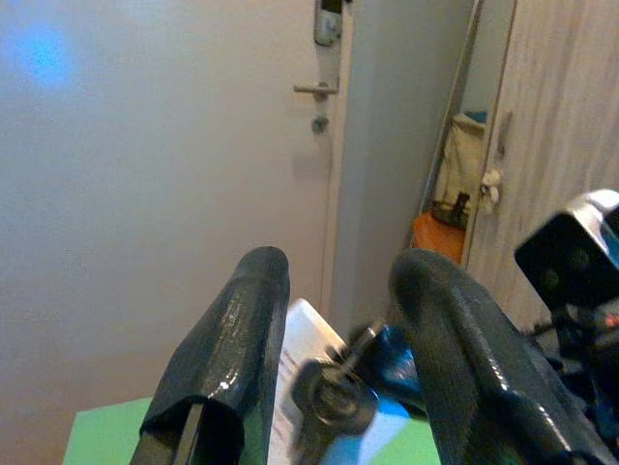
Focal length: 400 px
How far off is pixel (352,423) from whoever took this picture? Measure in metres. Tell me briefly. Pixel (352,423) is at a depth of 0.128 meters.
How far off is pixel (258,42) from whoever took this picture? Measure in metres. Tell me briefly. Pixel (258,42) is at a depth of 0.840 meters.
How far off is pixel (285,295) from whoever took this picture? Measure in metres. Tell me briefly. Pixel (285,295) is at a depth of 0.089 meters.
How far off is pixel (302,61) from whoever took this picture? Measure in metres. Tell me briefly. Pixel (302,61) is at a depth of 0.903 meters.
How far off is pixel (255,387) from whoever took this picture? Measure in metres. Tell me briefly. Pixel (255,387) is at a depth of 0.060 meters.
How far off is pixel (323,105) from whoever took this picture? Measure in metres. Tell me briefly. Pixel (323,105) is at a depth of 0.963 meters.
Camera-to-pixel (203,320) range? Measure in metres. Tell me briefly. Pixel (203,320) is at a depth of 0.070 meters.
